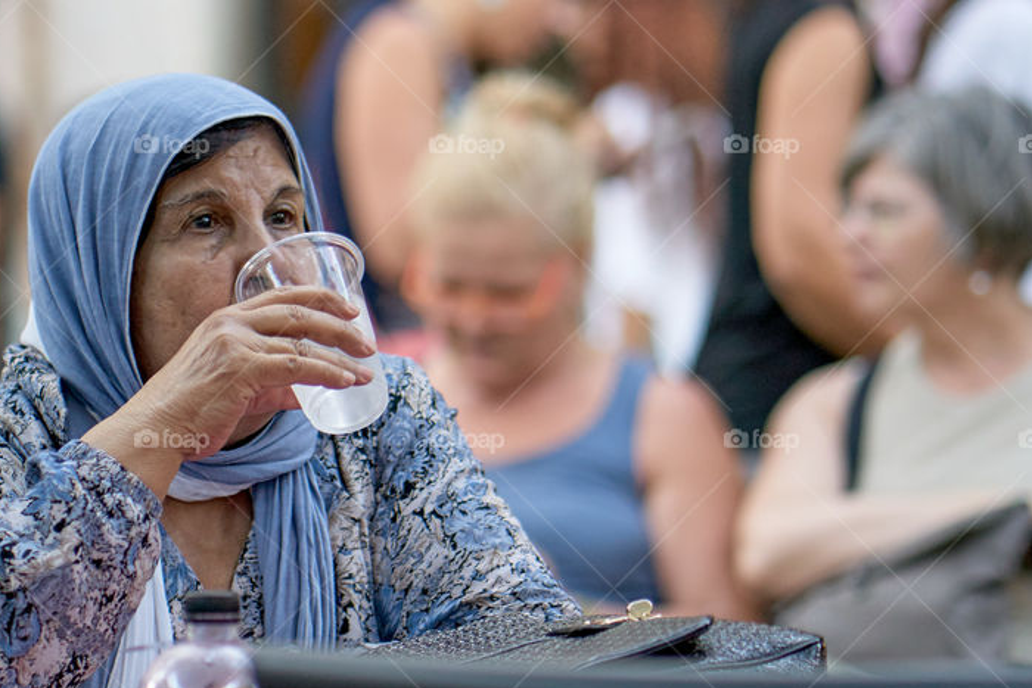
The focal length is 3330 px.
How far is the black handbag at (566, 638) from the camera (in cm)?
285.0
